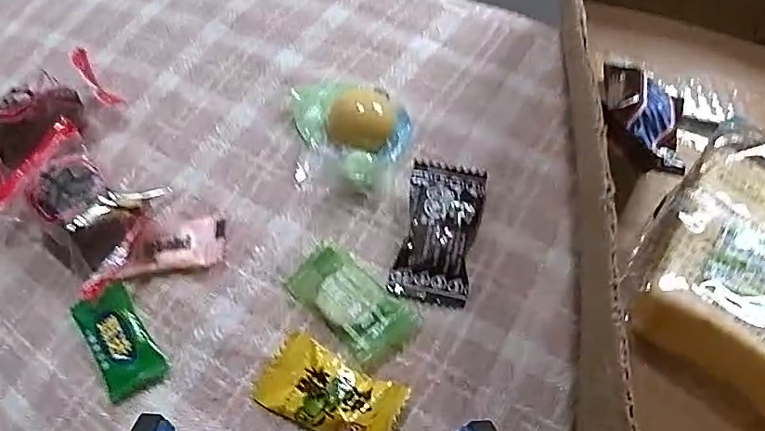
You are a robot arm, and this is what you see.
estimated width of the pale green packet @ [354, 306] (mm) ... 24
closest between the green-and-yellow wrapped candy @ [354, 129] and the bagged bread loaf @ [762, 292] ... bagged bread loaf
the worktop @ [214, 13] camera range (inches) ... 10.8
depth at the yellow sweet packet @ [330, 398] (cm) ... 17.9
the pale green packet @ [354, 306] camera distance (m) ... 0.196
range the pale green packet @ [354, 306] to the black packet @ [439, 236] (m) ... 0.039
